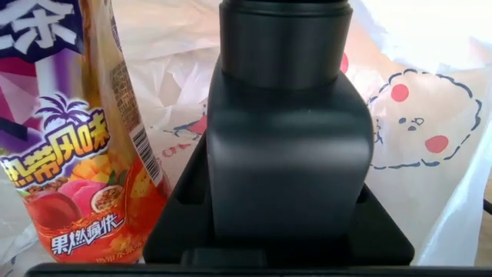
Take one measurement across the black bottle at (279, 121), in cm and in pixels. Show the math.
Actual span ≈ 3.7 cm
Edge pixels: (208, 121), (370, 121)
Span in the image = 370 - 208 = 162 px
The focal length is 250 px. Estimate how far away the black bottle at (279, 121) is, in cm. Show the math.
Distance = focal length · actual span / span in the image = 250 · 3.7 / 162 = 5.7 cm
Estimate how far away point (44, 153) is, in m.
0.09
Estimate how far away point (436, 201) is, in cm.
10.5
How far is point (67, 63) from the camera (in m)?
0.08
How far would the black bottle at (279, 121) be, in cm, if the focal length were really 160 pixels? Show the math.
Distance = focal length · actual span / span in the image = 160 · 3.7 / 162 = 3.7 cm
